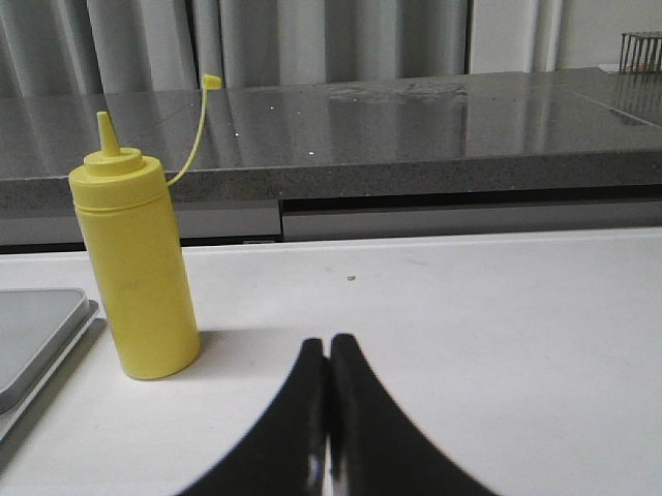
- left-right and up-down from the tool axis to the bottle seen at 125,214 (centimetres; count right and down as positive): (-13.8, 3.4)
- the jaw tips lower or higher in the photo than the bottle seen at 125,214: lower
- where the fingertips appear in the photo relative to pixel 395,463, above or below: above
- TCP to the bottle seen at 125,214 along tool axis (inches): 8.7
